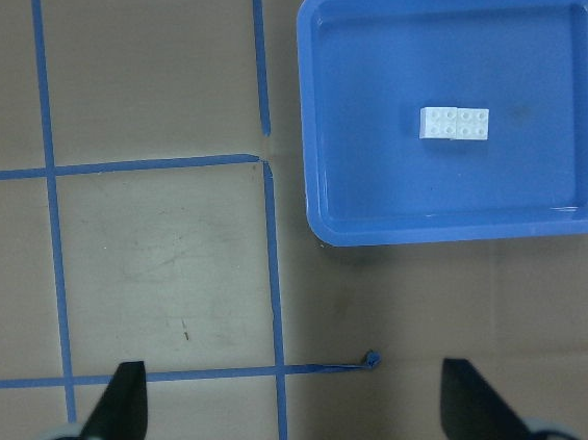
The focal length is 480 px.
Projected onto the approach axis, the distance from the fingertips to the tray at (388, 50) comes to 15 inches.
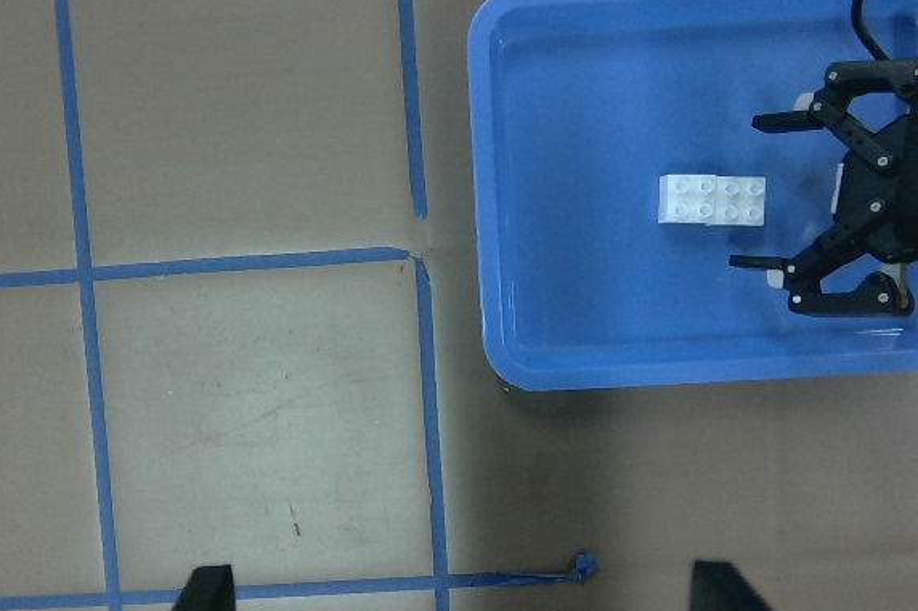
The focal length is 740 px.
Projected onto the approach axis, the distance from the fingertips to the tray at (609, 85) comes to 15 inches.
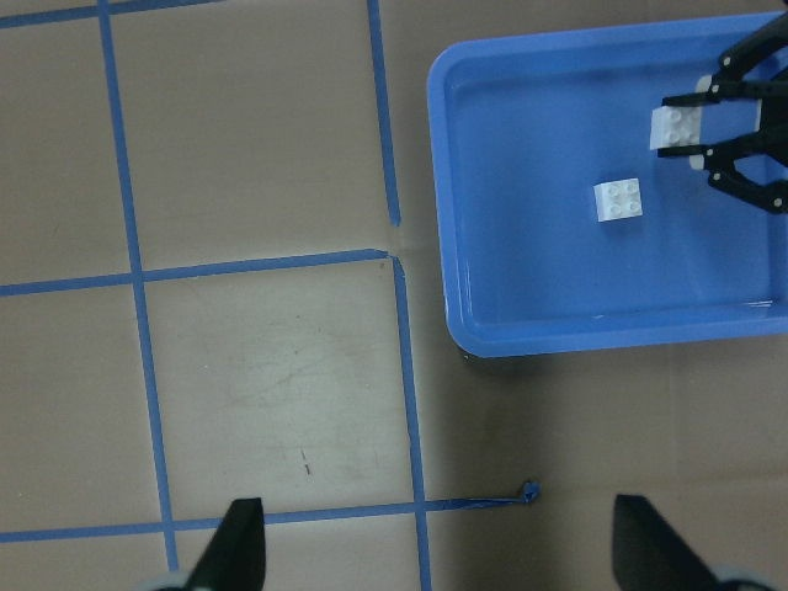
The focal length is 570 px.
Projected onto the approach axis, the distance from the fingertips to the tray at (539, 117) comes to 14 inches.
